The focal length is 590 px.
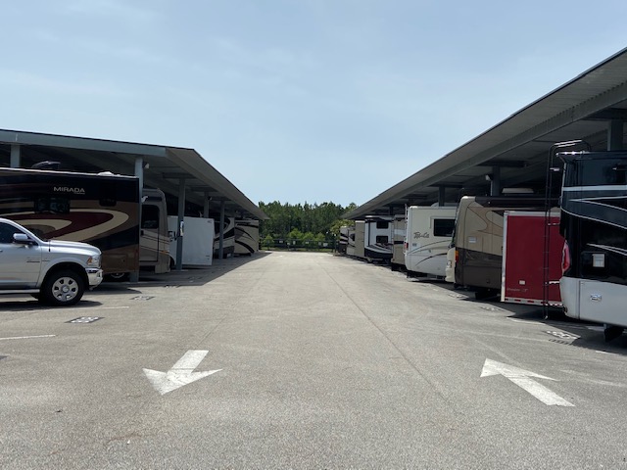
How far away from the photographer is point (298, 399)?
6.17 metres

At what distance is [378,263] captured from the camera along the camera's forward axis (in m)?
44.8

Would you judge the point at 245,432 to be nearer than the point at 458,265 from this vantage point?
Yes

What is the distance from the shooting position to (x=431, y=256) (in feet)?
79.0

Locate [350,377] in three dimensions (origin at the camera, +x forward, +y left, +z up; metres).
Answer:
(7.20, -0.45, -1.74)

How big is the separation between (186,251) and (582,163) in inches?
958

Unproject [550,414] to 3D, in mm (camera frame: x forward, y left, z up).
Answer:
(5902, -2363, -1796)

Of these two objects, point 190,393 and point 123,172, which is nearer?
point 190,393

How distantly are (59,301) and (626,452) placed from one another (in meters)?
12.0

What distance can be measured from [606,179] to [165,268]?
1627cm

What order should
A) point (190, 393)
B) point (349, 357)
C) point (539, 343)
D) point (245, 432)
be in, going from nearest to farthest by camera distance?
point (245, 432), point (190, 393), point (349, 357), point (539, 343)

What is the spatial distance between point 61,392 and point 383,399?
3402 mm

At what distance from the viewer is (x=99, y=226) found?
58.5ft

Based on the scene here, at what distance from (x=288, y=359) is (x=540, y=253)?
8678mm

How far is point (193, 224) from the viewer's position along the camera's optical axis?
3142cm

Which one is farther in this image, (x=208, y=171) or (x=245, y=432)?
(x=208, y=171)

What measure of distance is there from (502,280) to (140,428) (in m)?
11.4

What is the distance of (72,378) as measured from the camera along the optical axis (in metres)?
6.83

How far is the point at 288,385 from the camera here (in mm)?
6742

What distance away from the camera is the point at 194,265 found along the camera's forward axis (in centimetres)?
3456

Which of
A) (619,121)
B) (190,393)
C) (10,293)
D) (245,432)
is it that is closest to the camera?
(245,432)

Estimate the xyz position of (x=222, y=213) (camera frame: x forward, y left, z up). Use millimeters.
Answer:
(45781, 7021, 1632)

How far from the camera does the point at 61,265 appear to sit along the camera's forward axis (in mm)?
13562
